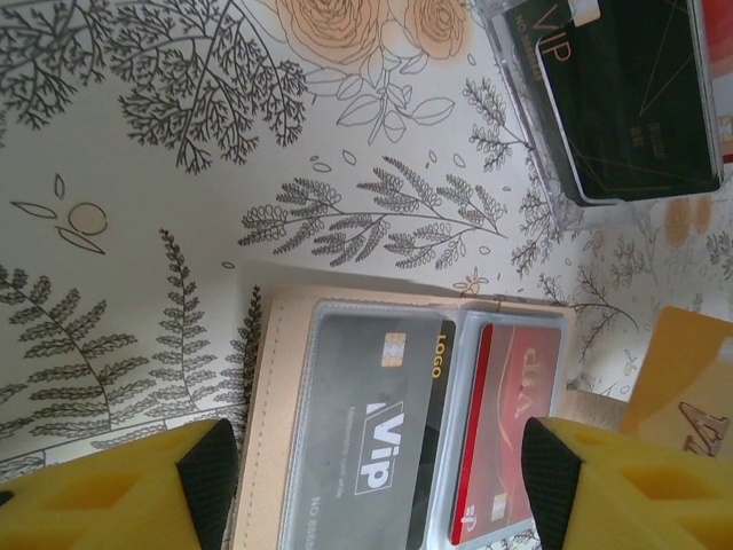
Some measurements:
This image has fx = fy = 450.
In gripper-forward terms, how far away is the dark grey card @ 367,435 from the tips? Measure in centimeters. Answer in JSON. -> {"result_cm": 3.4}
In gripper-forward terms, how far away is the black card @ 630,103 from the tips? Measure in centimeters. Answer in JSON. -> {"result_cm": 10.1}
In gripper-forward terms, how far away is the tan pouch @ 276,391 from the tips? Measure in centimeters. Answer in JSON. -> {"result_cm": 3.2}
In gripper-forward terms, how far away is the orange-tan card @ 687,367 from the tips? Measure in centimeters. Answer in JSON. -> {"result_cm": 7.3}
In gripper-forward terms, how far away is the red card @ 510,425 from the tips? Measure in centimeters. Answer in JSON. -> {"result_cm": 6.8}
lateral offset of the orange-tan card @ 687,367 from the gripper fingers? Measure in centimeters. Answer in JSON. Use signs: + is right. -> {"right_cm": 12.4}
